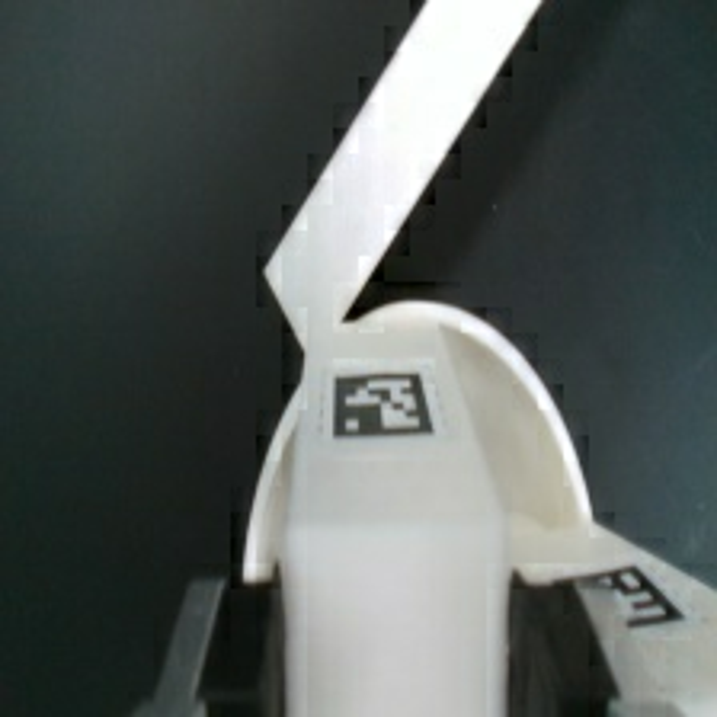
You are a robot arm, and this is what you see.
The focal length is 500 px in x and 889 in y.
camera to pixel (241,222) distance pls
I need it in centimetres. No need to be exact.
Approximately 17cm.
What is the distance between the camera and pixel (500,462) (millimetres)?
140mm from the camera.
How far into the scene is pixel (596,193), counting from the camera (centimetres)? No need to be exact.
17cm or so.
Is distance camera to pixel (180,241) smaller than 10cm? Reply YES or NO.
NO
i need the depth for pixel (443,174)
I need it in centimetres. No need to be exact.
About 17cm.
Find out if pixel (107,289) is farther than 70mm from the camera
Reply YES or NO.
YES
